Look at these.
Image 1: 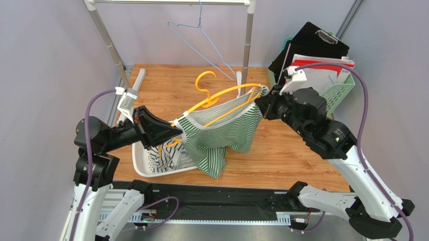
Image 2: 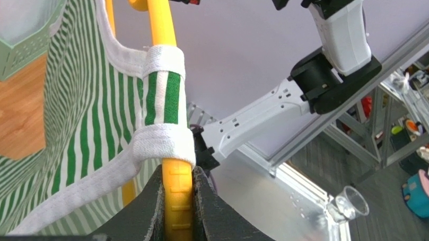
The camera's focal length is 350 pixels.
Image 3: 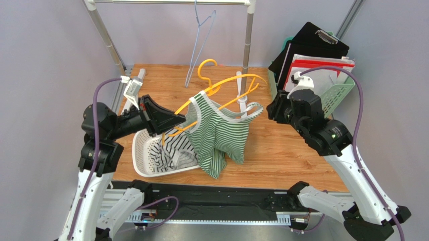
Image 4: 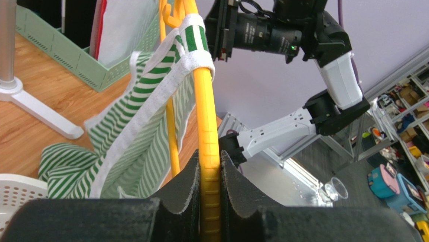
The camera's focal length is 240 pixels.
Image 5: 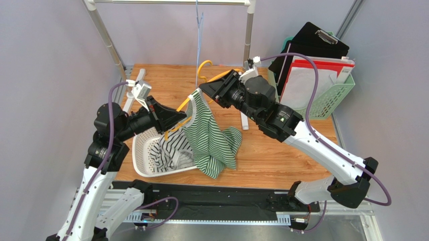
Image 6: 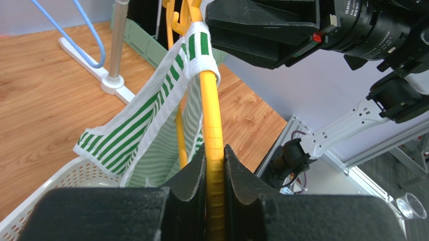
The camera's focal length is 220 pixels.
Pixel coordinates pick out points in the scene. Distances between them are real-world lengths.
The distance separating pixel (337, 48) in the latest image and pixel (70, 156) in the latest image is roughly 516 millimeters.
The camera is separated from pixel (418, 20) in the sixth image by 214 millimeters.
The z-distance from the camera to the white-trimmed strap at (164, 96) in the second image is 130 millimeters.
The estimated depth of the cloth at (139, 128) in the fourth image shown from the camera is 175 millimeters.
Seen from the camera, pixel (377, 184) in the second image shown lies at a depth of 3365 millimeters.
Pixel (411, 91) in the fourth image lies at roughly 4841 millimeters from the camera.
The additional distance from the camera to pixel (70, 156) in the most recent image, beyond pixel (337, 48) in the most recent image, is 247 millimeters.
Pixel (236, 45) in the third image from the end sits 394 millimeters from the camera.
